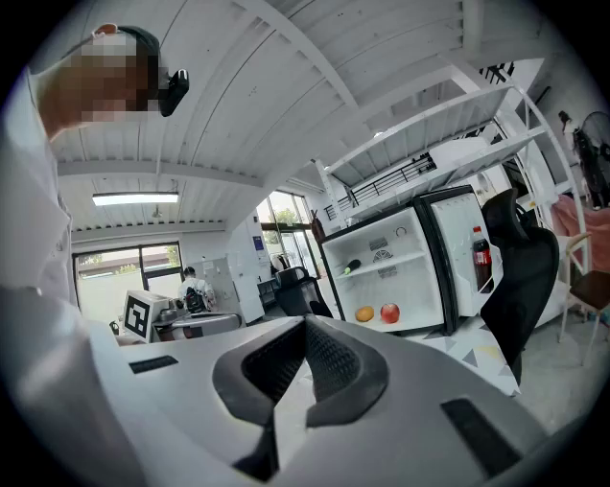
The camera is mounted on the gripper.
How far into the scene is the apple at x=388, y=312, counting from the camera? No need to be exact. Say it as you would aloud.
Forty-nine centimetres.
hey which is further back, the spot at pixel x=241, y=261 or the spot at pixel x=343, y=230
The spot at pixel x=241, y=261.
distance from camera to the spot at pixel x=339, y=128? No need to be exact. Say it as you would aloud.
One hundred fifty-five centimetres.
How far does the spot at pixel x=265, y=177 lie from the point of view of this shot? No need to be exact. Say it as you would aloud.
Two hundred forty-eight centimetres.
